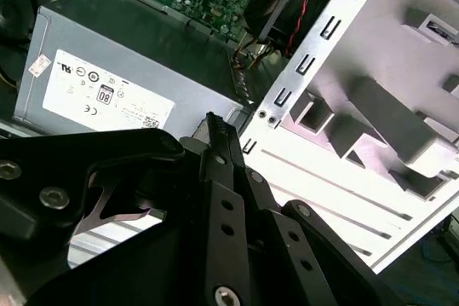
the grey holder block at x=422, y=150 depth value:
24.1cm
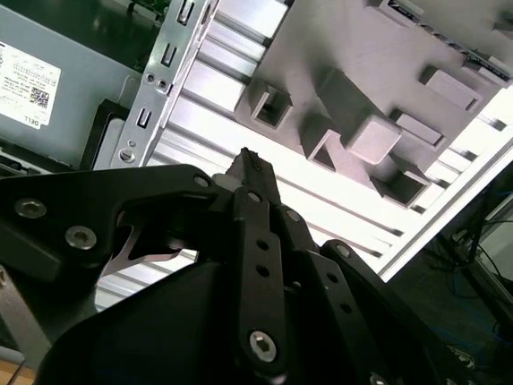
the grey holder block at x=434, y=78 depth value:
32.6cm
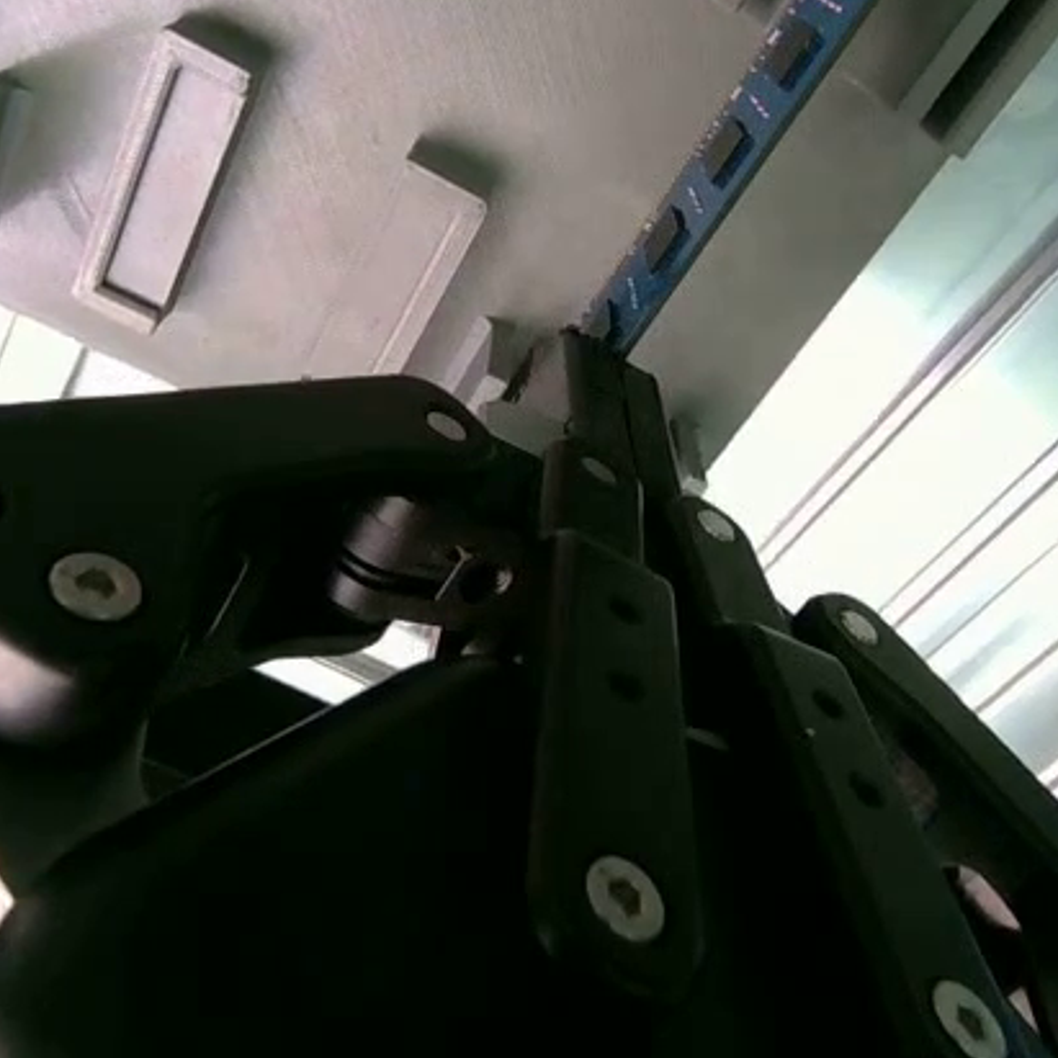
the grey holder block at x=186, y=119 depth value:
18.4cm
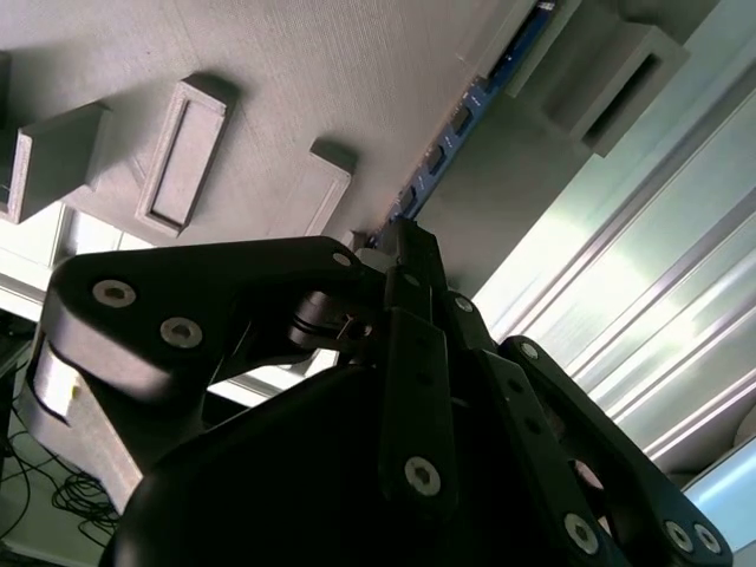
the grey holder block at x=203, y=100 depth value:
15.3cm
